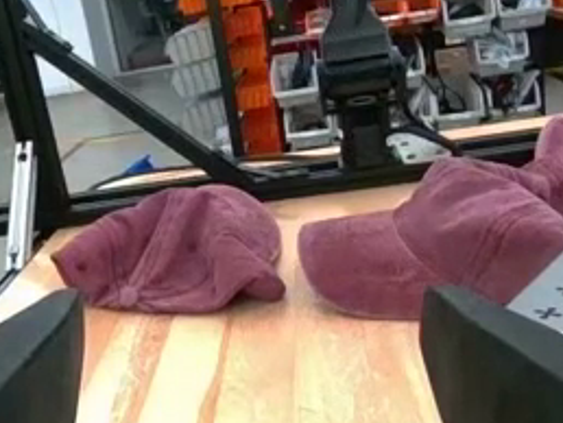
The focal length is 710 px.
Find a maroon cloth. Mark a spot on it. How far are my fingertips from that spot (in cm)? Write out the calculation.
Where the fingertips would meet: at (252, 317), depth ≈ 10.9 cm
Maroon cloth: at (175, 254), depth ≈ 60.0 cm
Forward = object depth − fingertip depth = 60.0 − 10.9 = 49.1 cm
Right of the fingertips ≈ -1.7 cm
Down from the fingertips ≈ 3.0 cm
Distance = √(forward² + right² + down²) = √(49.1² + (-1.7)² + 3.0²) = 49.2 cm
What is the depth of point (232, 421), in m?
0.417
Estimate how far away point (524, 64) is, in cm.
229.6
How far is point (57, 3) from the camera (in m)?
5.493
